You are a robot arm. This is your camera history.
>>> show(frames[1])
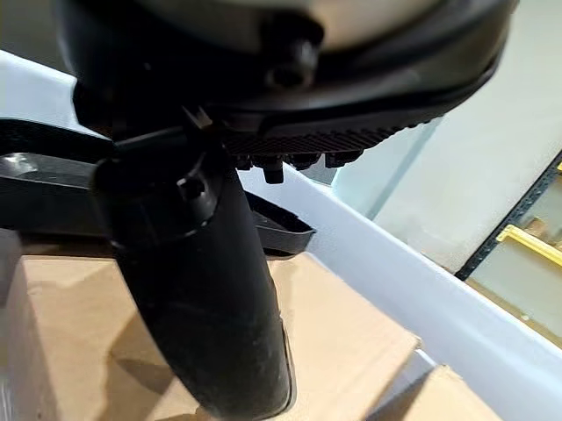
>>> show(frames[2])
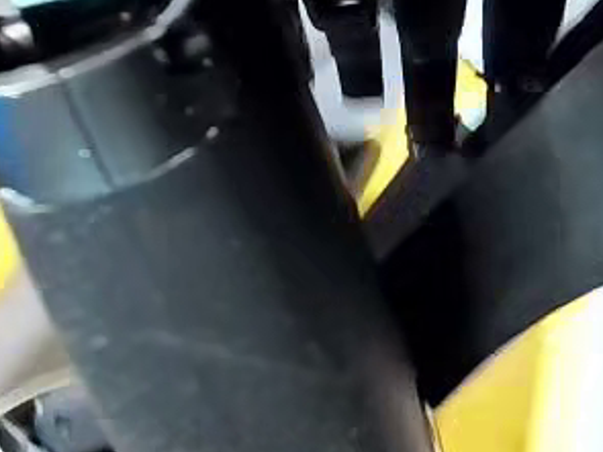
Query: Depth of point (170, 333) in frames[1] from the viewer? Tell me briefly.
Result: That's 6.2cm.
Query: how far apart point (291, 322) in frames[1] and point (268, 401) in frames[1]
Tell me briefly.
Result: Best guess: 9.6cm.
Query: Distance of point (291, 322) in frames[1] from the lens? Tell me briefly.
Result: 18.3cm or so.
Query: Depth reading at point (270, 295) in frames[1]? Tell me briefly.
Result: Its depth is about 7.5cm.
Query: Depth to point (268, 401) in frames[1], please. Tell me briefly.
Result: Maybe 8.8cm.
